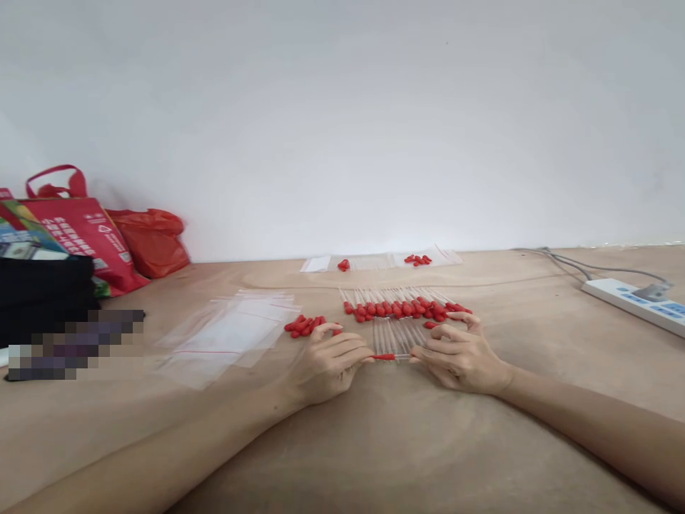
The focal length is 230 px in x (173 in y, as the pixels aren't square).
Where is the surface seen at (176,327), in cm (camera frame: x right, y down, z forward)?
(-28.2, 16.4, 43.4)

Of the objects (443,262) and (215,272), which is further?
(215,272)

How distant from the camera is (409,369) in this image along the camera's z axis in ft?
0.939

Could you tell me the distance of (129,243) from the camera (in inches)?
23.81

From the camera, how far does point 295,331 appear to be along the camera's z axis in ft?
1.210

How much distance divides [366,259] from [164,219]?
53.1cm

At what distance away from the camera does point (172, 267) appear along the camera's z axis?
0.693m

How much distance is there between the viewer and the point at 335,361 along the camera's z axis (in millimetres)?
246

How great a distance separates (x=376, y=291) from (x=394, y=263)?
0.165 metres

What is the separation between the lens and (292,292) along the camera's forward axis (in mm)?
497

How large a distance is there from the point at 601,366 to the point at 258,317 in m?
0.512

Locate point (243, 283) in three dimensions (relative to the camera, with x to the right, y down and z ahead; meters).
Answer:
(-0.230, 0.084, 0.575)

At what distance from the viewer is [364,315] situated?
0.385 metres

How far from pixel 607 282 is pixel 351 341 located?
54.0cm

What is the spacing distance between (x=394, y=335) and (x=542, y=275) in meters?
0.425

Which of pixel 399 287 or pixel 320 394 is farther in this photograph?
pixel 399 287

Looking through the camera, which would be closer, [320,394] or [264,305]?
[320,394]

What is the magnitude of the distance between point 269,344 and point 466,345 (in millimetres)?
280

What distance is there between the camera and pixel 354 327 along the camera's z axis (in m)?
0.379

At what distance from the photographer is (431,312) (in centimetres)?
37.2

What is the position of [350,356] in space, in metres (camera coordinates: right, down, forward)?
(0.010, 0.148, 0.252)

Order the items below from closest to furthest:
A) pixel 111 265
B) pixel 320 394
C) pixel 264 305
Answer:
1. pixel 320 394
2. pixel 264 305
3. pixel 111 265

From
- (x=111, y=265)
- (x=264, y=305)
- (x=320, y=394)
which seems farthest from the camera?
(x=111, y=265)
